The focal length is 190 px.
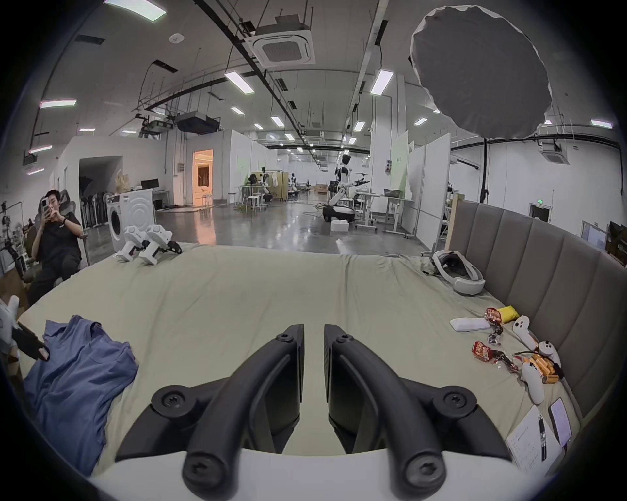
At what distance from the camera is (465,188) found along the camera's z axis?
624.1cm

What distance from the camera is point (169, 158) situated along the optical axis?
518.8cm

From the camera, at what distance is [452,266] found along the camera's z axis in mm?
714

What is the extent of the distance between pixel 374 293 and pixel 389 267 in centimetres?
24.7

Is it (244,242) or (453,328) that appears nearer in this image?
(453,328)

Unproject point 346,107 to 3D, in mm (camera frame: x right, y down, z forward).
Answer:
(1266, -5564, 5726)

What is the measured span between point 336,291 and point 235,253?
1.775 ft

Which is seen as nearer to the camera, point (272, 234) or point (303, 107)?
point (272, 234)

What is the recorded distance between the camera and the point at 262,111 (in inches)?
228.65

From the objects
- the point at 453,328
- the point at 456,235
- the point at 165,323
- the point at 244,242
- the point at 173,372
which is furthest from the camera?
the point at 244,242

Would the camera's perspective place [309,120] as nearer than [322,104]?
No

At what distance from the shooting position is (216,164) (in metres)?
6.043

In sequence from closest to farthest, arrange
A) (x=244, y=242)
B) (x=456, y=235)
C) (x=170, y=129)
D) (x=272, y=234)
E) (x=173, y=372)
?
(x=173, y=372), (x=456, y=235), (x=244, y=242), (x=272, y=234), (x=170, y=129)

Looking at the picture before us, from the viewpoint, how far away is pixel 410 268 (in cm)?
77.5

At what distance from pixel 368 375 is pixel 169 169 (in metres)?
8.306

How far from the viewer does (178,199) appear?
5893 millimetres

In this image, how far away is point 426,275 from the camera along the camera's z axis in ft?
2.340

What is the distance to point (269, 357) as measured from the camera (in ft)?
0.239

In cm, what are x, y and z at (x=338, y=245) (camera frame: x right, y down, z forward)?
(35.8, -7.5, 269.0)

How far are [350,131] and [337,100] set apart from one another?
137.1 cm

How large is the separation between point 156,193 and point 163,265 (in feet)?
23.502

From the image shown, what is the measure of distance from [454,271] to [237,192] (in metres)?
7.115

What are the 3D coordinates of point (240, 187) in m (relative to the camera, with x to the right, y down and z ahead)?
(-2.724, -2.358, 6.346)
